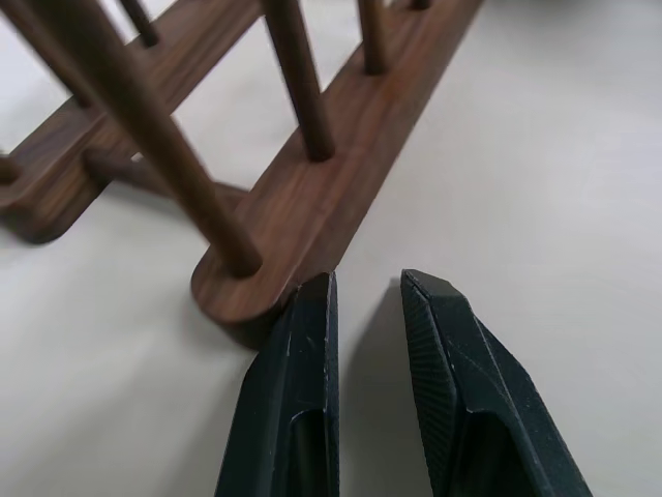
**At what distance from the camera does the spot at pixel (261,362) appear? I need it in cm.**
6.9 cm

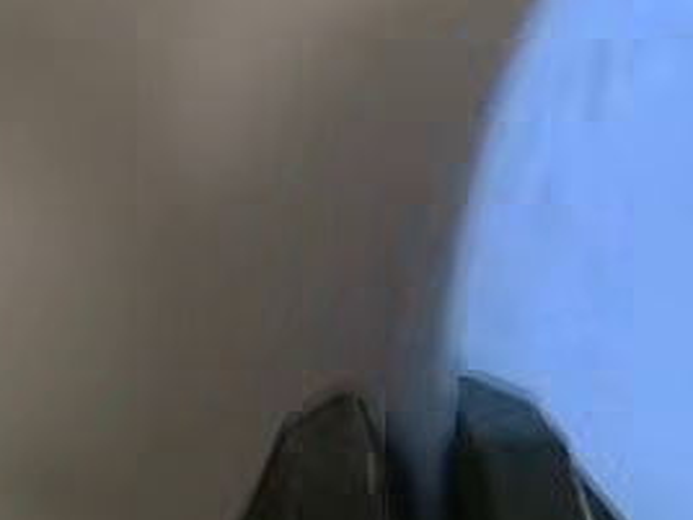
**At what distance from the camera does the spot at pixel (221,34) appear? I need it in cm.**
13.6 cm

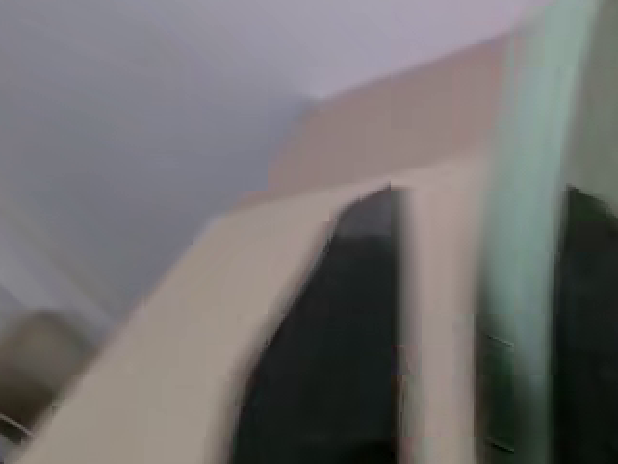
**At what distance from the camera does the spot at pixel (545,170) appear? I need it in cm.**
7.1 cm

